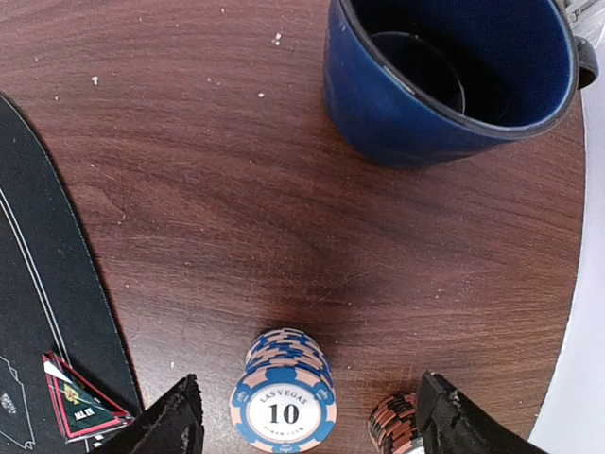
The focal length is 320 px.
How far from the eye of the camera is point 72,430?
0.14 meters

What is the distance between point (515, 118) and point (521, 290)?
111mm

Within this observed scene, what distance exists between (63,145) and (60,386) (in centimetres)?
14.9

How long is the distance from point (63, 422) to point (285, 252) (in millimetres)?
191

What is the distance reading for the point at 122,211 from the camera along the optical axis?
0.15 meters

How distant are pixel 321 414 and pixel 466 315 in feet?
0.33

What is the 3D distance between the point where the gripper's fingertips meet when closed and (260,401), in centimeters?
2.4

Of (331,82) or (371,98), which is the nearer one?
(371,98)

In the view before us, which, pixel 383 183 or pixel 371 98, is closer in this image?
pixel 371 98

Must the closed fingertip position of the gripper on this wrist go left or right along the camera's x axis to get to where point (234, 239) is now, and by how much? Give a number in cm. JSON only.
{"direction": "left", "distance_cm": 3.7}

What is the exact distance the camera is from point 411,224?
0.518 ft

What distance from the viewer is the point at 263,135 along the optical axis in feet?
0.51

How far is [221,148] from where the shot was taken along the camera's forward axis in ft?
0.51

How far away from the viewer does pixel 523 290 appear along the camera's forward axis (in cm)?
16.1

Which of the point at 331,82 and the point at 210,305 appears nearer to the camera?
the point at 331,82

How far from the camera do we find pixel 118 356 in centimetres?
15.0

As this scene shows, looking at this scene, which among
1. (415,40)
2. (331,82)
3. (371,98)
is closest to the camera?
(371,98)

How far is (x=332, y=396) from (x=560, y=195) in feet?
0.60

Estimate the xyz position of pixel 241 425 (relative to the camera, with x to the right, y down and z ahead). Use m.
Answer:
(-0.025, 0.076, 0.103)

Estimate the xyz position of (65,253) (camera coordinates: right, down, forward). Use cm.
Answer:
(-13.9, 1.7, 14.9)

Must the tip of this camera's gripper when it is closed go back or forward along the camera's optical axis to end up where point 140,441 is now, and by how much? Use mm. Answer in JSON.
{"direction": "back", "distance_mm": 38}

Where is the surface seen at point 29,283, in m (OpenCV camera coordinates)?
(-0.175, 0.037, 0.147)

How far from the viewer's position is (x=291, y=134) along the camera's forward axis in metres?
0.16

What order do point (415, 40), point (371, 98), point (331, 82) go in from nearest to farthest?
point (371, 98) < point (331, 82) < point (415, 40)

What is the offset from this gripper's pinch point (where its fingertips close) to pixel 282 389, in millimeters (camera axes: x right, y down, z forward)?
(-11, 4, 13)

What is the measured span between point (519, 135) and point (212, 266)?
0.462 feet

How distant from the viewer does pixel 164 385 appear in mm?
153
